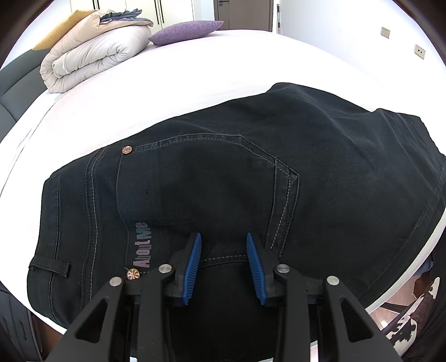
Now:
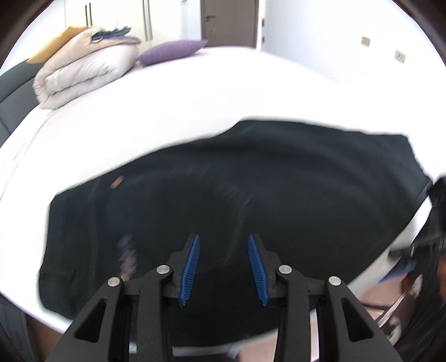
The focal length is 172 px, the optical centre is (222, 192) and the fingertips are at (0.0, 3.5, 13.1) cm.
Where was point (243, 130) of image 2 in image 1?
[281, 89]
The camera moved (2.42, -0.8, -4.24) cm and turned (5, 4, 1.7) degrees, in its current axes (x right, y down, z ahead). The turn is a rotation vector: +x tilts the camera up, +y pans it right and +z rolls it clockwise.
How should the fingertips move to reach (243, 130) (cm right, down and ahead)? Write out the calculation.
In image 1: (281, 89)
Lens distortion: too large to triangulate
Estimated depth ≈ 24.0 cm
Right of the camera ≈ 3.1 cm
Down from the camera ≈ -9.1 cm
From the fingertips = (right, down, depth) - fingertips = (3.1, -9.1, 24.0) - (0.0, 3.5, 13.1) = (3.1, -12.6, 10.9) cm
Would the fingertips close on that exact spot? no
